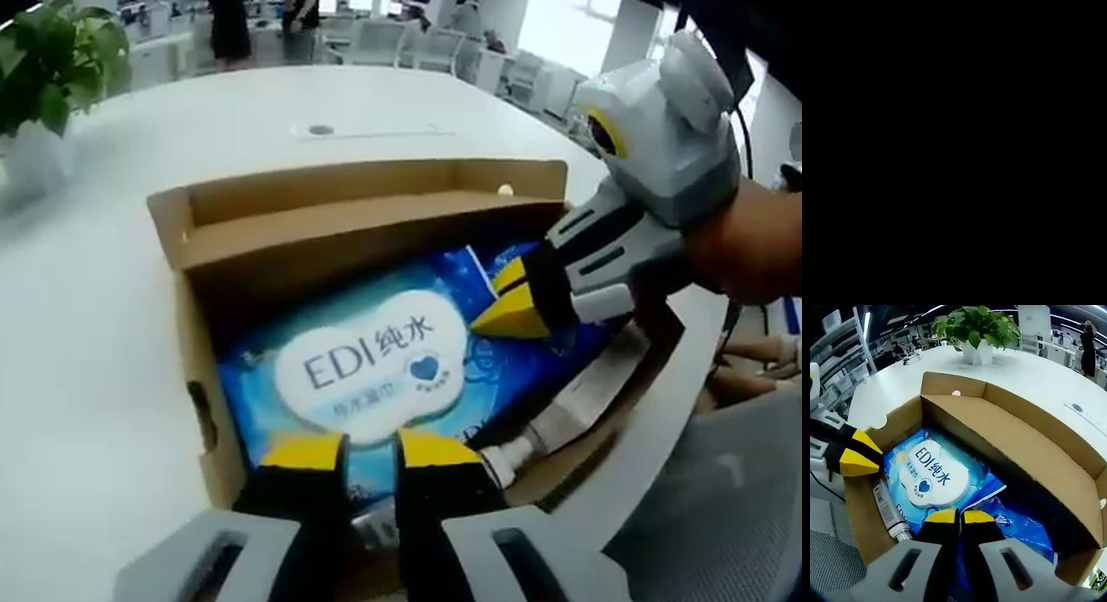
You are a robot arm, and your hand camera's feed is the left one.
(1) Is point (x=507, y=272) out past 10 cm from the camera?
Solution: yes
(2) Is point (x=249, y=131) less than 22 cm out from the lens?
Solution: no
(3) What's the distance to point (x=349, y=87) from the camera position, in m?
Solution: 0.669
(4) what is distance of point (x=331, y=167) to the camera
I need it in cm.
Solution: 30.1
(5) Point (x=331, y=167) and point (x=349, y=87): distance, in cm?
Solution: 52.6
